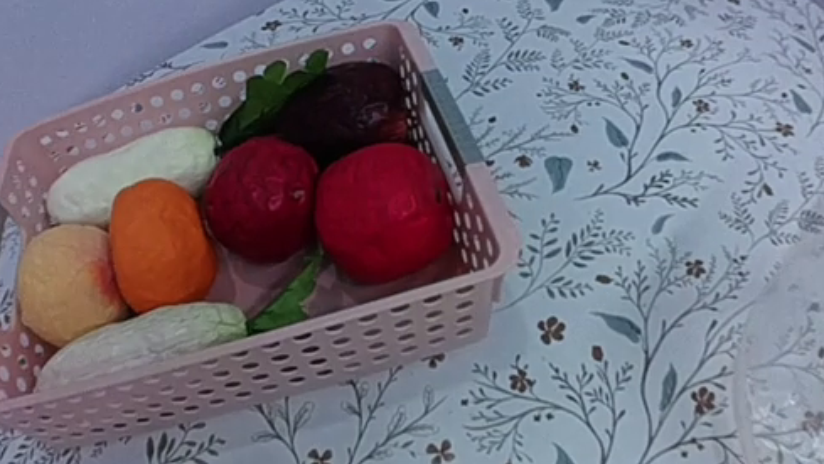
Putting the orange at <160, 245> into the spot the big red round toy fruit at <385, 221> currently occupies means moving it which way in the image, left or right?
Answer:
right
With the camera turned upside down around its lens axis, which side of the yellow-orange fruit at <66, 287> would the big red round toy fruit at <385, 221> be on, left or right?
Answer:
left
